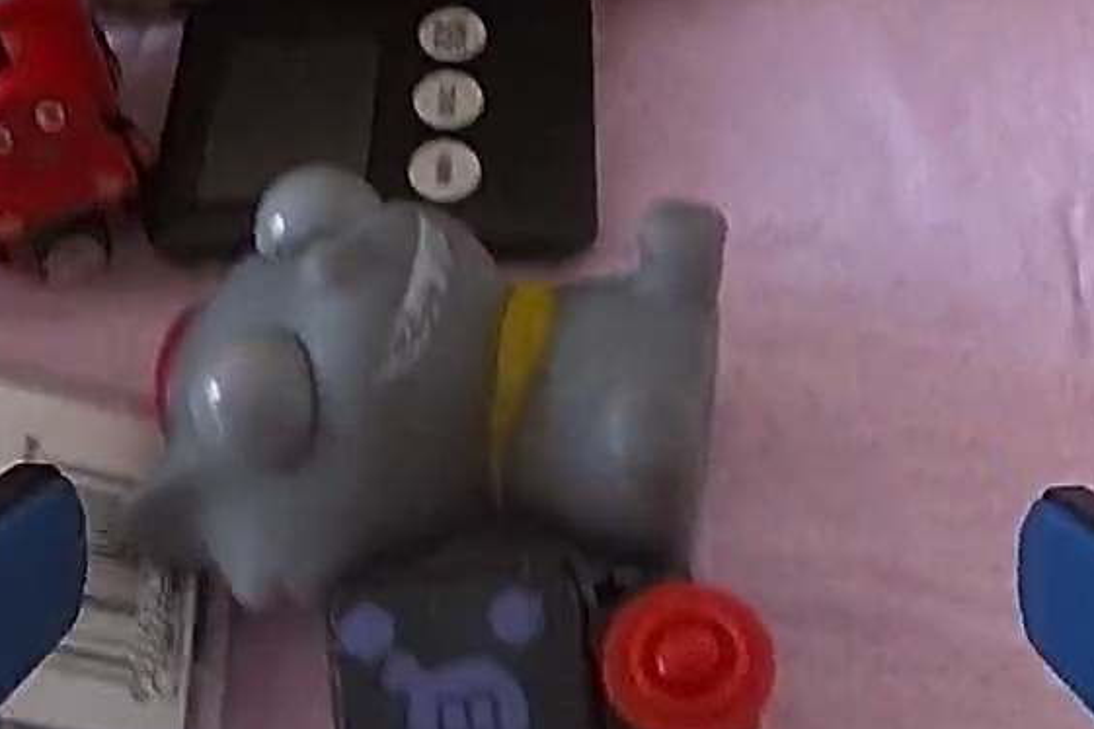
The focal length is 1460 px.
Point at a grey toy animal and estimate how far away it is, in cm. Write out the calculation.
Position in the image: (363, 394)
Endpoints: (165, 374), (709, 428)
Size in pixels = √((709 − 165)² + (428 − 374)²) = 547 px
Actual size ≈ 6.7 cm
Distance = focal length × actual size ÷ size in pixels = 1460 × 6.7 ÷ 547 = 17.9 cm
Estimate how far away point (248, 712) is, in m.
0.181
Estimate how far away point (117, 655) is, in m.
0.170
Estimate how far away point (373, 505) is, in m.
0.164
